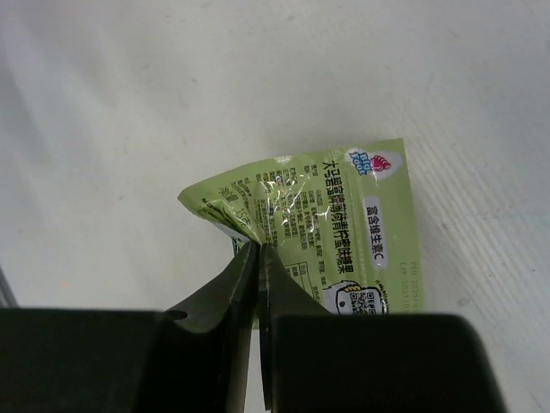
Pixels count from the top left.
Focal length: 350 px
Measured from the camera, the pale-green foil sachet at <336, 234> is 15.4 cm away.
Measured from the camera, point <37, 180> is 26.6 cm away.
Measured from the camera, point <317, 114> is 19.9 cm away.
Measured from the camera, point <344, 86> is 19.4 cm away.
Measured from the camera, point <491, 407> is 2.9 cm away.
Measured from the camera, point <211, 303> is 8.3 cm away.
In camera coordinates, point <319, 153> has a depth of 15.7 cm.
